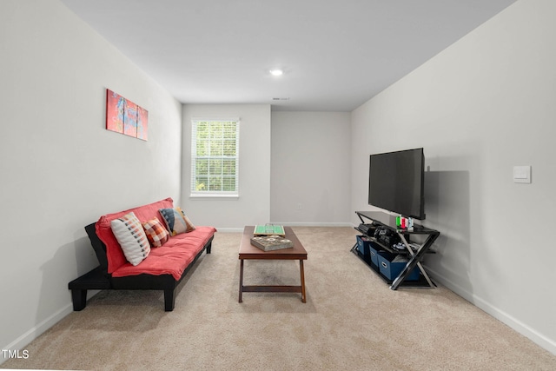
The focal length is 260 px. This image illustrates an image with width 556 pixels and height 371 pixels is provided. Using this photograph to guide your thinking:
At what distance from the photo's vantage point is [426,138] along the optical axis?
3.15 meters

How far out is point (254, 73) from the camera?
3.50m

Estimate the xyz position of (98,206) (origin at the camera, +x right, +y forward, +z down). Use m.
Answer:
(-1.75, 2.54, 0.20)

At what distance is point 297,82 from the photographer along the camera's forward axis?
12.7ft

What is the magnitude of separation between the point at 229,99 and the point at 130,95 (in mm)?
1888

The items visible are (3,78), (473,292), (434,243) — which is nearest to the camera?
(3,78)

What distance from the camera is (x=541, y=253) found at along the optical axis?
1.84m

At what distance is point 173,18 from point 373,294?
3.14m

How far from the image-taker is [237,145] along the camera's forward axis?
5121 millimetres

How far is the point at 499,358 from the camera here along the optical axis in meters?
1.67

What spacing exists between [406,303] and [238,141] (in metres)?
3.88

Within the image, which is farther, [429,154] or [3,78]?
[429,154]

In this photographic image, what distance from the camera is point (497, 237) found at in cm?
219

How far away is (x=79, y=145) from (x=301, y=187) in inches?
166

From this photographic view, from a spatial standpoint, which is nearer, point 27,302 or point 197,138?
point 27,302

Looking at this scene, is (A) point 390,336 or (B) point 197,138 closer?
(A) point 390,336

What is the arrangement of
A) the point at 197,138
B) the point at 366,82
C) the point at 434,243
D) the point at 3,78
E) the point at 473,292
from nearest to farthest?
the point at 3,78
the point at 473,292
the point at 434,243
the point at 366,82
the point at 197,138

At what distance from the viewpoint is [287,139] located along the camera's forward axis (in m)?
5.79

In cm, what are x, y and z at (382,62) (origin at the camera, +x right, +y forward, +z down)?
(127, 315, -149)

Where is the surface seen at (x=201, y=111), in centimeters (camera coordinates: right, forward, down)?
(-149, 511, -145)

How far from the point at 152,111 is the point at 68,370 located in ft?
10.4

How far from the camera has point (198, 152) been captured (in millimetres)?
5195

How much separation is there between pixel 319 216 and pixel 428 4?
436 cm
